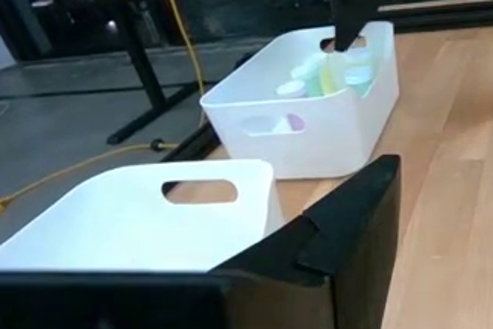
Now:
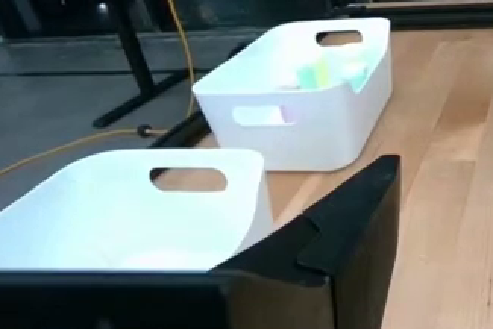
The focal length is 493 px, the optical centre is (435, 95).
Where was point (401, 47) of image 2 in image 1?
[405, 50]
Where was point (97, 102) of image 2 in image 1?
[110, 119]
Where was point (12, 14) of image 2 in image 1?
[25, 36]
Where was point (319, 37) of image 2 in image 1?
[323, 43]
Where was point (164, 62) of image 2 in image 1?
[174, 76]
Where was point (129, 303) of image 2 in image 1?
on the gripper
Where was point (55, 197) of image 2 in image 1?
[70, 215]
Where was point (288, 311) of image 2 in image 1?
on the gripper
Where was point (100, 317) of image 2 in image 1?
on the gripper
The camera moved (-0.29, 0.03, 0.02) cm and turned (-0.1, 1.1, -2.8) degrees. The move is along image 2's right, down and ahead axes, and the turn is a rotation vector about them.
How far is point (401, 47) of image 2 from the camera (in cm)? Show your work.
Match in image 1: (405, 50)
Lens distortion: small
With the camera's turn undone = (405, 50) rotated by (0.1, -1.1, 2.8) degrees = (398, 47)
Shift in x = 398 − 401 = -3 px, too small to triangulate
Depth by eye ≈ 72.4 cm
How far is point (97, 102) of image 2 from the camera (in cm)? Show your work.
Match in image 1: (110, 119)
Lens distortion: small
With the camera's turn undone = (110, 119) rotated by (0.1, -1.1, 2.8) degrees = (95, 102)
Shift in x = 95 − 97 = -2 px, too small to triangulate
Depth by eye ≈ 274.3 cm
